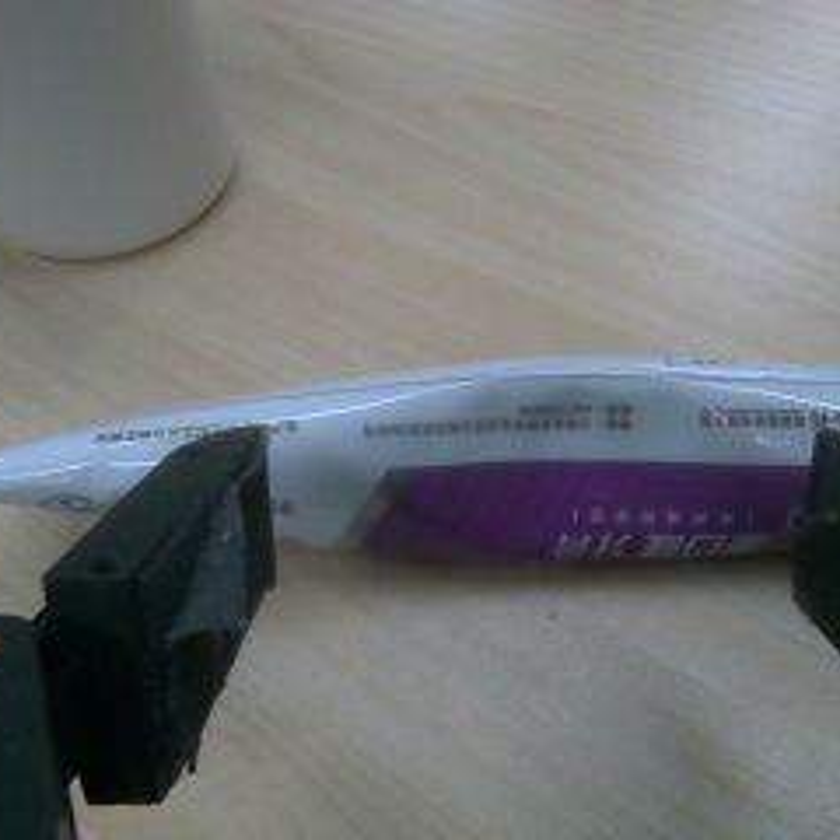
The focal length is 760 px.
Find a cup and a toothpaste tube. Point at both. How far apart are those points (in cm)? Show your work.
Cup: pixel (54, 92), depth ≈ 16.0 cm
Toothpaste tube: pixel (540, 460), depth ≈ 12.9 cm
Gap across the image ≈ 12.6 cm
Depth gap = 16.0 - 12.9 = 3.1 cm
Straight-line distance = sqrt(gap across the image^2 + depth gap^2) = sqrt(12.6^2 + 3.1^2) = 13.0 cm
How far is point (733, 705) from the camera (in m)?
0.13
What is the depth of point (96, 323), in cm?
18.6
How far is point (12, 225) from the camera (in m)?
0.19
